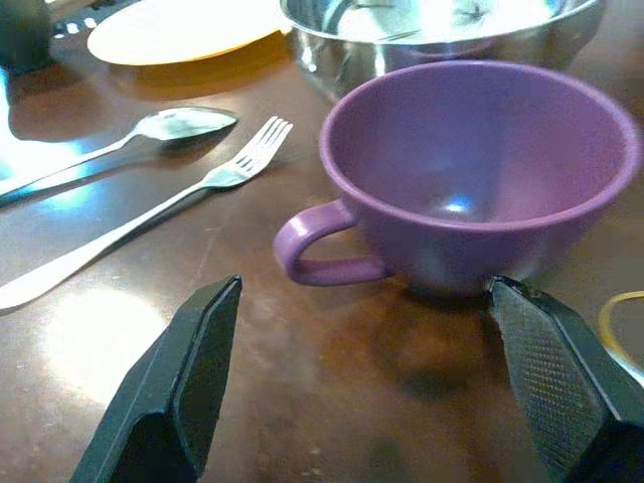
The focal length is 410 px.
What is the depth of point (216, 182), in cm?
23.3
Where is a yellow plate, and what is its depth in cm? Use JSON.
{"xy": [153, 32], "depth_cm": 40.3}
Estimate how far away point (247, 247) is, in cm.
20.1
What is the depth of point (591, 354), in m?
0.07
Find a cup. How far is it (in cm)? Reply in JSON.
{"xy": [470, 168], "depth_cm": 17.7}
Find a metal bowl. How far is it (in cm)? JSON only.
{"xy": [345, 42], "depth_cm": 18.7}
